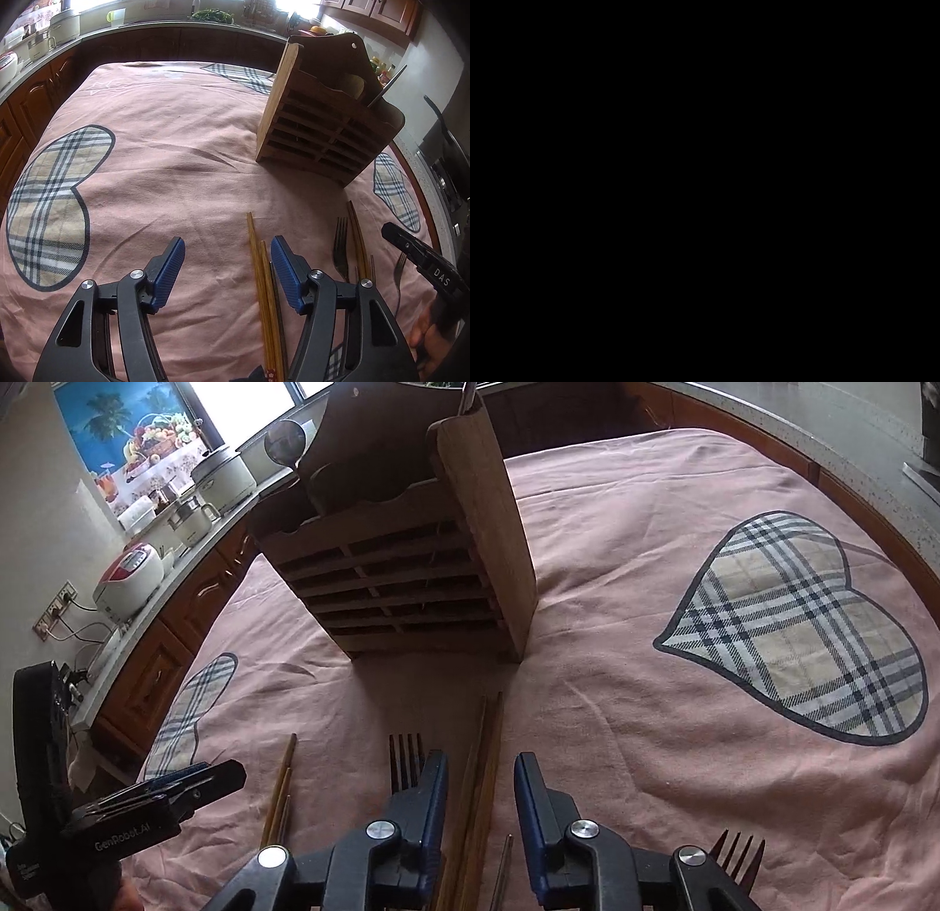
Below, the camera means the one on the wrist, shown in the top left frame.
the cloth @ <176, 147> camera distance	19.0 cm.
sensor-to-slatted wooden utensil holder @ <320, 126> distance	15.4 cm.
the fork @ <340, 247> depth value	16.5 cm.
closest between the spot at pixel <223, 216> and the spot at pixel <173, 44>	The spot at pixel <223, 216>.
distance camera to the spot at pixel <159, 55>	85.2 cm.
